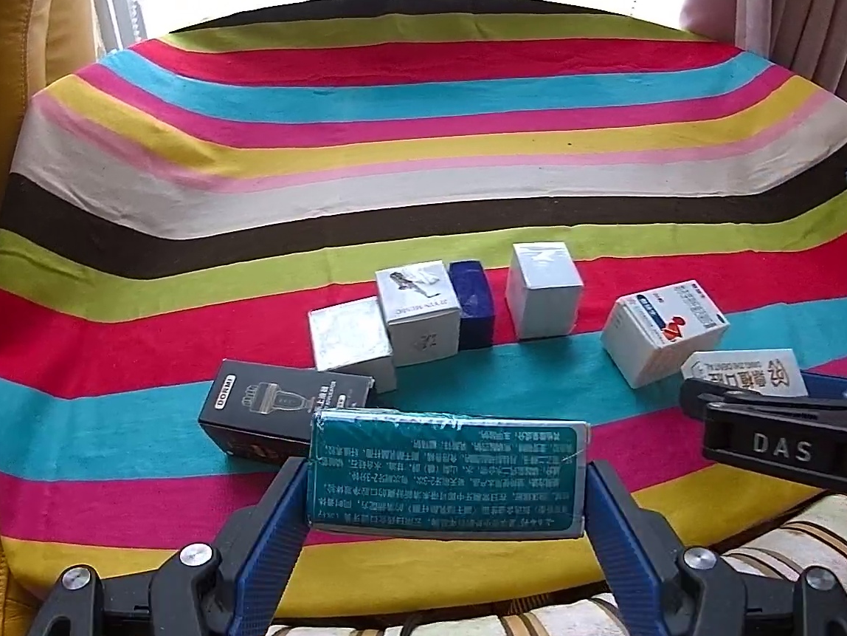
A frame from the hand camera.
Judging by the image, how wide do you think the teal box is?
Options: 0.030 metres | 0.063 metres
0.030 metres
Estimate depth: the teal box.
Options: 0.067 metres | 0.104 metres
0.104 metres
